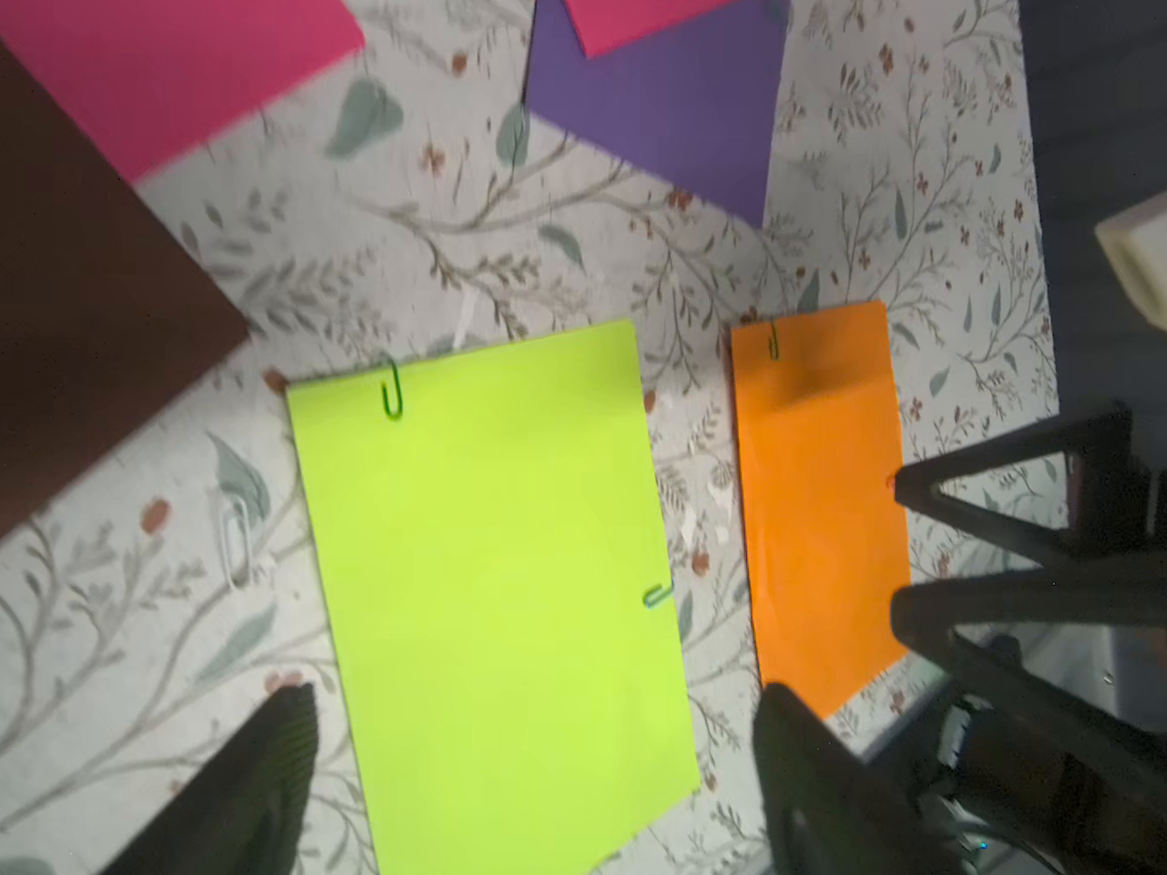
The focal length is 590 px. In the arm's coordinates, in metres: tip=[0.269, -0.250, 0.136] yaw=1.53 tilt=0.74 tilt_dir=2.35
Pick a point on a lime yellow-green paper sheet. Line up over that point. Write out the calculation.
Lime yellow-green paper sheet: at (485, 509)
Where the gripper would land: (338, 555)
Error right in the picture: about 0.056 m
Error up in the picture: about 0.009 m
Picture right, in the arm's axes = (cos(yaw), sin(yaw)) = (cos(1.53), sin(1.53)) = (0.041, 0.999)
Picture up, in the arm's axes = (-sin(yaw), cos(yaw)) = (-0.999, 0.041)
Move = error right * picture right + error up * picture up = 0.056 * (0.041, 0.999) + 0.009 * (-0.999, 0.041) = (-0.007, 0.056) m
Goal = tip + move = (0.269, -0.250) + (-0.007, 0.056) = (0.262, -0.194) m
Distance to move = sqrt((-0.007)^2 + 0.056^2) = 0.056 m
Lined up before the move (within 0.02 m)? 0.056 >= 0.02, so no
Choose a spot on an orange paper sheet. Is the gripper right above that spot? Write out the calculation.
Orange paper sheet: at (817, 400)
Where the gripper would land: (338, 555)
Error right in the picture: about 0.261 m
Error up in the picture: about 0.050 m
Picture right, in the arm's axes = (cos(yaw), sin(yaw)) = (cos(1.53), sin(1.53)) = (0.041, 0.999)
Picture up, in the arm's axes = (-sin(yaw), cos(yaw)) = (-0.999, 0.041)
Move = error right * picture right + error up * picture up = 0.261 * (0.041, 0.999) + 0.050 * (-0.999, 0.041) = (-0.039, 0.263) m
Goal = tip + move = (0.269, -0.250) + (-0.039, 0.263) = (0.230, 0.013) m
Distance to move = sqrt((-0.039)^2 + 0.263^2) = 0.266 m
Lined up (within 0.02 m)? 0.266 >= 0.02, so no
